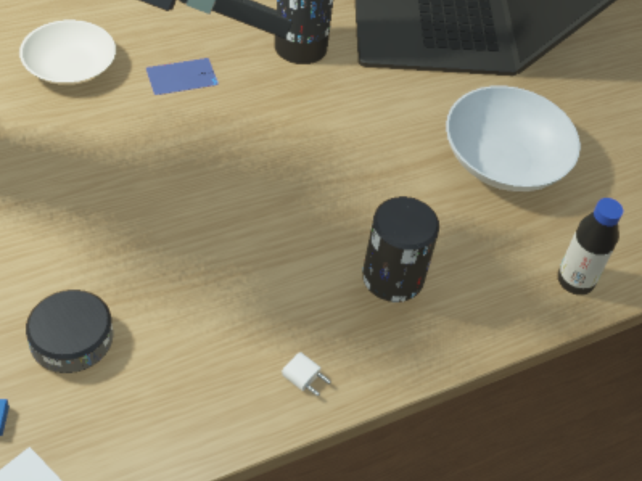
Q: Depth to the can seen at (69,330), please.
(A) 1.1 m
(B) 0.5 m
(C) 0.2 m
(D) 2.3 m
A: (A) 1.1 m
Q: Between the can seen at (69,330) and the bottle seen at (591,248), how far is it?
(A) 0.6 m
(B) 0.8 m
A: (A) 0.6 m
Q: please estimate depth for the bowl seen at (68,52)
(A) 5.7 m
(B) 2.8 m
(C) 1.4 m
A: (C) 1.4 m
Q: Going by depth from the camera, is pixel (98,65) the nearer one relative to pixel (586,226)?
(A) No
(B) Yes
A: (A) No
Q: Is the separation between the bottle seen at (591,248) and the camera under 2.3 m?
(A) Yes
(B) No
A: (A) Yes
Q: So how far away from us is pixel (100,301) in this picture?
(A) 4.4 m
(B) 1.1 m
(C) 2.8 m
(D) 1.7 m
A: (B) 1.1 m
Q: How far does the camera sit from pixel (227,49)?
(A) 2.9 m
(B) 6.1 m
(C) 1.4 m
A: (C) 1.4 m
